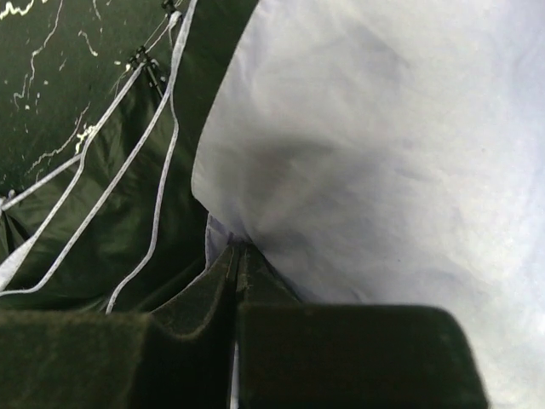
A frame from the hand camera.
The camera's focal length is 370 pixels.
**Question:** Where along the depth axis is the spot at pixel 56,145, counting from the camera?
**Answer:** Looks like 17.6 cm.

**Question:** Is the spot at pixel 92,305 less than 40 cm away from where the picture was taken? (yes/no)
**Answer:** Yes.

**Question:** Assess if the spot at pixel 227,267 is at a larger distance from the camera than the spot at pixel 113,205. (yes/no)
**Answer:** No.

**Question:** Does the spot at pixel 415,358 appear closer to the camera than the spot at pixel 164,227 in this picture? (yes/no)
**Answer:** Yes.

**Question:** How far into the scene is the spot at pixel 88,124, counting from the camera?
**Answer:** Roughly 17.0 cm.

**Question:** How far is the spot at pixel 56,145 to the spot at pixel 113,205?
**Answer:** Close to 4.3 cm.

